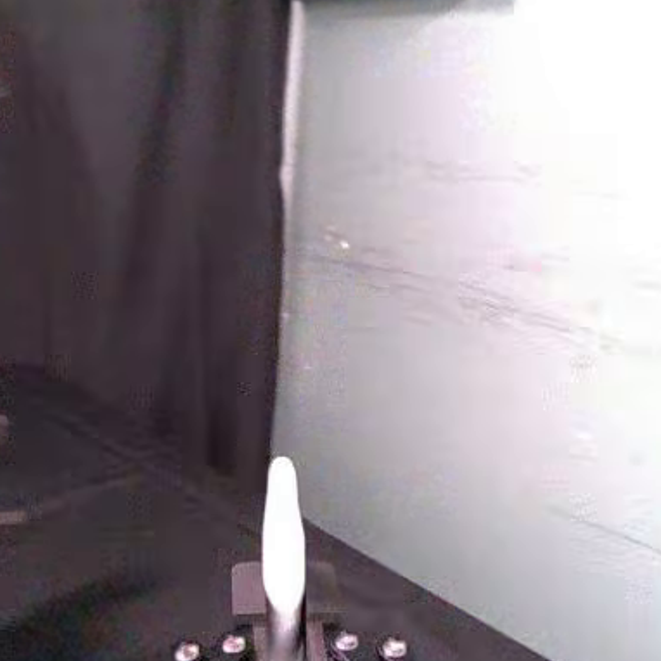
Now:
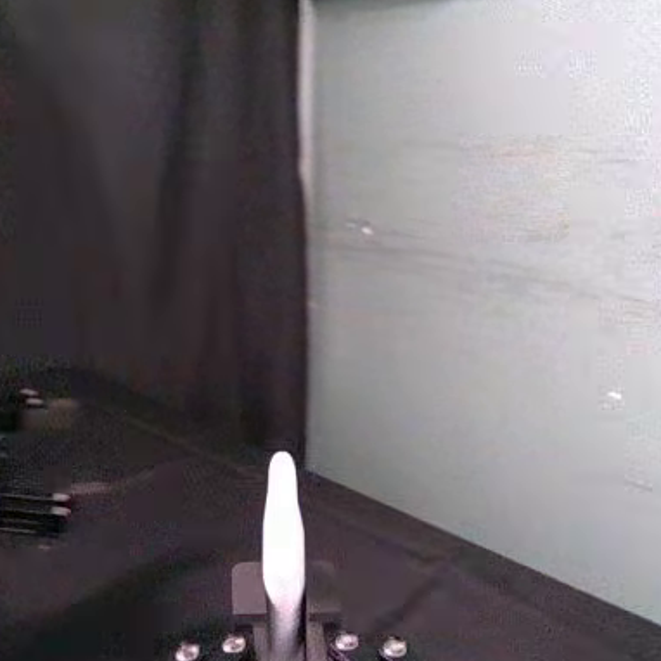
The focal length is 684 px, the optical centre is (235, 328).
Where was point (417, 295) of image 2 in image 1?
[391, 315]
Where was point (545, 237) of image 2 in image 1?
[524, 267]
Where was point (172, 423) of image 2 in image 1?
[126, 434]
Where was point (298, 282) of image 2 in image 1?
[271, 294]
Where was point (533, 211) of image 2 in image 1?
[514, 239]
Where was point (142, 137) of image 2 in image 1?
[118, 133]
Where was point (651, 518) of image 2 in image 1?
[612, 562]
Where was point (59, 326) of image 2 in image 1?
[21, 323]
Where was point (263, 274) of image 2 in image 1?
[236, 282]
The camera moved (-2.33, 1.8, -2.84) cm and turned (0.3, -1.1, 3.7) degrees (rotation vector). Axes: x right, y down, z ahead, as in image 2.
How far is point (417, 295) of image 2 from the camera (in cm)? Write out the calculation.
Match in image 1: (391, 315)
Lens distortion: small
Without the rotation = (391, 315) rotated by (-0.3, 1.1, -3.7) degrees = (404, 308)
Disparity in x = 404 - 417 = -13 px
Pixels from centre = 404 - 235 = 169 px
Depth = (focal length · move right - pixels from centre · move ahead) / disparity = (684 · (-2.33) - 169 · (-2.84)) / (-13) = (-1593.72 - (-479.96)) / (-13) = -1113.76 / (-13) = 85.7 cm
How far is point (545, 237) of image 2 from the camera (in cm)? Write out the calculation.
Match in image 1: (524, 267)
Lens distortion: small
Without the rotation = (524, 267) rotated by (-0.3, 1.1, -3.7) degrees = (535, 251)
Disparity in y = 251 - 237 = 14 px
Pixels from centre = 251 - 328 = -77 px
Depth = (focal length · move down - pixels from centre · move ahead) / disparity = (684 · 1.8 - (-77) · (-2.84)) / 14 = (1231.2 - 218.68) / 14 = 1012.52 / 14 = 72.3 cm
